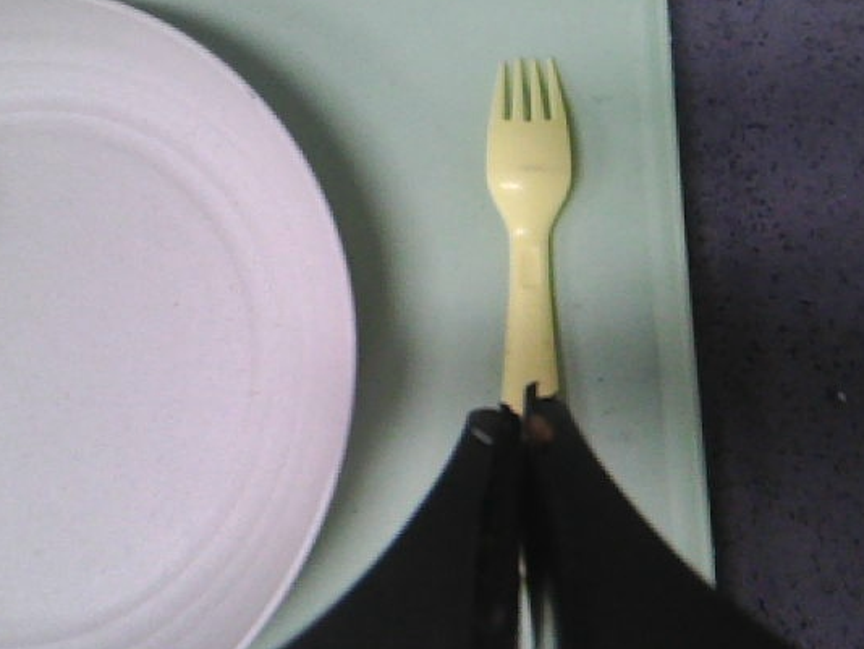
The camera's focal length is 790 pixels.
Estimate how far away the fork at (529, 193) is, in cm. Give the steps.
True size: about 10.1 cm
Endpoints: (529, 60), (529, 386)
Apparent size = 386 - 60 = 326 px
Distance = focal length * true size / apparent size = 790 * 10.1 / 326 = 24.5 cm
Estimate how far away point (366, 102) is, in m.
0.25
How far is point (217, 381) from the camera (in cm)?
24.3
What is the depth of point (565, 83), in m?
0.25
